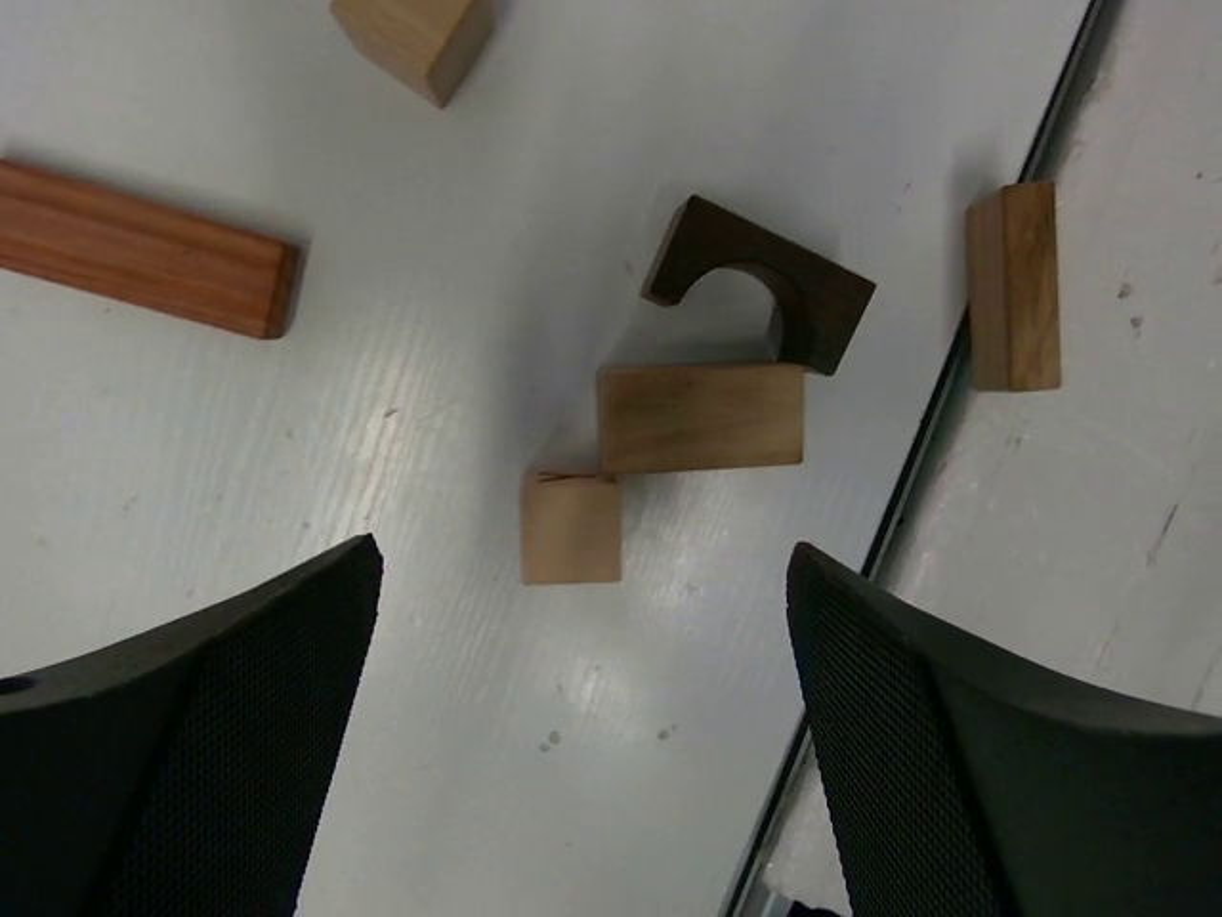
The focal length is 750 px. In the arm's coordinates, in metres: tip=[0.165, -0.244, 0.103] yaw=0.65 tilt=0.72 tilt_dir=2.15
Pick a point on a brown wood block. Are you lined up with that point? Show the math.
Brown wood block: pixel (79, 234)
Going straight down, the gripper lands at: (576, 483)
Gap right in the image ≈ -0.141 m
Gap up in the image ≈ 0.071 m
Image right, in the arm's axes = (cos(yaw), sin(yaw)) = (cos(0.65), sin(0.65)) = (0.796, 0.605)
Image up, in the arm's axes = (-sin(yaw), cos(yaw)) = (-0.605, 0.796)
Move = gap right × image right + gap up × image up = -0.141 × (0.796, 0.605) + 0.071 × (-0.605, 0.796) = (-0.155, -0.029) m
Goal = tip + move = (0.165, -0.244) + (-0.155, -0.029) = (0.010, -0.273) m
Distance to move = √((-0.155)² + (-0.029)²) = 0.158 m
Lined up (within 0.02 m)? 0.158 ≥ 0.02, so no
